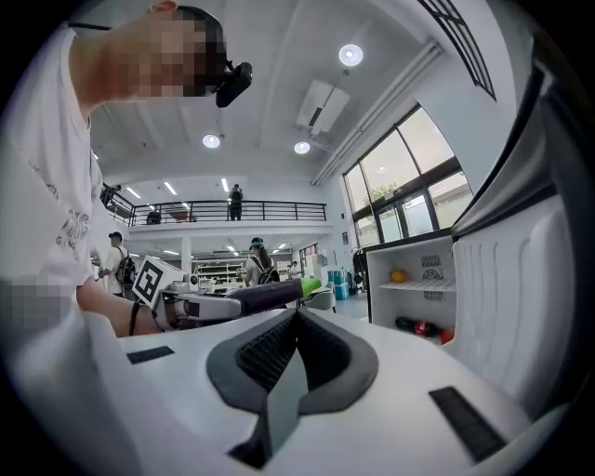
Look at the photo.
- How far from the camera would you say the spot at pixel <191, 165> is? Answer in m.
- 3.784 m.
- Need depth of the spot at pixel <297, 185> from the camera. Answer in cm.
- 522.3 cm.
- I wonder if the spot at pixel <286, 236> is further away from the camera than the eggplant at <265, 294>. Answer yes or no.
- Yes.
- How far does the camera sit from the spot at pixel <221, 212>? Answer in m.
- 4.282 m.
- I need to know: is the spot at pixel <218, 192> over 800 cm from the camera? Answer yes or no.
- No.
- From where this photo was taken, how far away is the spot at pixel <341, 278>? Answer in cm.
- 364.7 cm.
